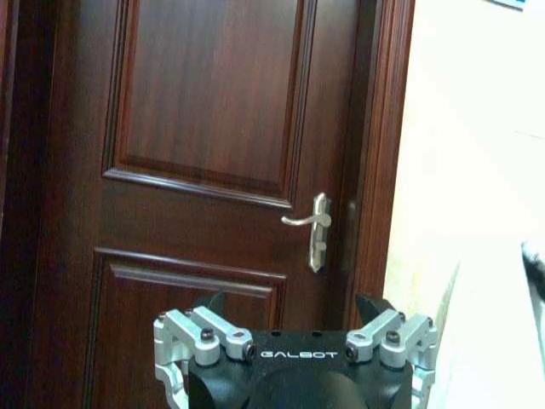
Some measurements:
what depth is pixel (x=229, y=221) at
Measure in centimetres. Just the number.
65.8
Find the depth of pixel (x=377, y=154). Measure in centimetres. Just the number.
59.2
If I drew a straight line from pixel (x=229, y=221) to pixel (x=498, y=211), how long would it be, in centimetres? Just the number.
62.8
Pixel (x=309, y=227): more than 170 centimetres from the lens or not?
No.
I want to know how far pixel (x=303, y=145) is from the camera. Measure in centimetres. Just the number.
68.0
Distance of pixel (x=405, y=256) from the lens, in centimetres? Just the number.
62.5
